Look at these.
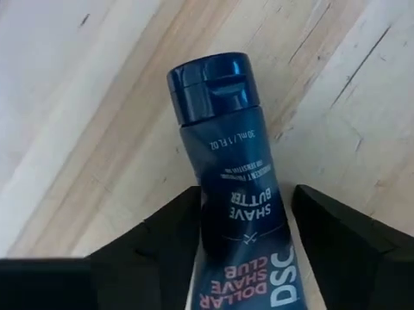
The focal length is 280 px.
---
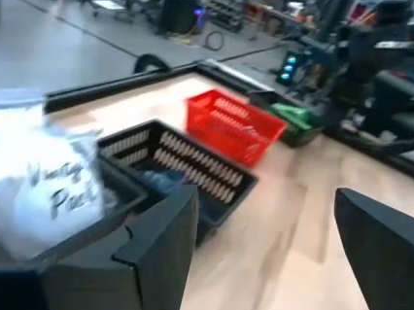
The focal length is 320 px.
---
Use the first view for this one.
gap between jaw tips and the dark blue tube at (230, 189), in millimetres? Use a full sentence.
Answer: The distance separating the dark blue tube at (230, 189) from the fingertips is 28 mm.
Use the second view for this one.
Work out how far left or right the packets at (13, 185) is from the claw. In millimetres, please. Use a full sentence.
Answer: The off-center distance of the packets at (13, 185) from the gripper centerline is 164 mm to the left.
